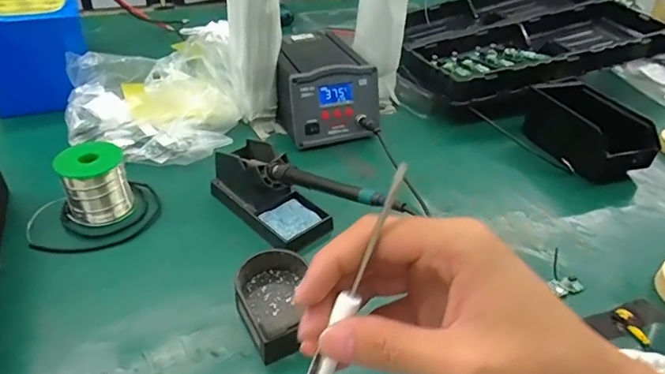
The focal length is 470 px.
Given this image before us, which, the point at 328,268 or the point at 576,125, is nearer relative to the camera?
the point at 328,268

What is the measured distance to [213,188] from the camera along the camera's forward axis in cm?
57.7

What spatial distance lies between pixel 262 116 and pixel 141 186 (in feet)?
0.703

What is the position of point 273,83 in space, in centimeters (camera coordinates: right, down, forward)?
(-8.7, -15.3, 69.1)

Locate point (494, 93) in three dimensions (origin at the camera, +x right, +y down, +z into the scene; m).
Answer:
(0.262, -0.152, 0.760)

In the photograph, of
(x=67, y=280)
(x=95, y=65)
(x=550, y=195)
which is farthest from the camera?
(x=95, y=65)

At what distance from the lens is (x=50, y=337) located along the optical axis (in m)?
0.410

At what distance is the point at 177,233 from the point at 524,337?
0.424 meters

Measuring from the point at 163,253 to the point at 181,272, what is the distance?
1.53 inches

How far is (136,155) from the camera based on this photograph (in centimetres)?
62.7

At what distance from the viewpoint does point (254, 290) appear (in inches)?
18.04

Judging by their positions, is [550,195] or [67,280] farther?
[550,195]

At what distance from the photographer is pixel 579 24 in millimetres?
1025

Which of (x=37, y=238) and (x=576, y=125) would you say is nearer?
(x=37, y=238)

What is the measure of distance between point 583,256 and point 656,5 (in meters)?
0.746

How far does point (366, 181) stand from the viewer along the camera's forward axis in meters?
0.610

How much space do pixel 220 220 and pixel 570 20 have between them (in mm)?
908

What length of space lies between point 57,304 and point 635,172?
0.733m

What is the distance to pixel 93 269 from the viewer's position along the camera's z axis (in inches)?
18.87

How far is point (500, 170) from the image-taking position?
2.108 ft

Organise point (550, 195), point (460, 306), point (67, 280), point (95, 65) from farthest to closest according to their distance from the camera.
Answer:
1. point (95, 65)
2. point (550, 195)
3. point (67, 280)
4. point (460, 306)

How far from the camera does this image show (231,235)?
1.703 ft

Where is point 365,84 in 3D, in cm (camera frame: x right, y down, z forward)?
(4.6, -14.6, 66.3)
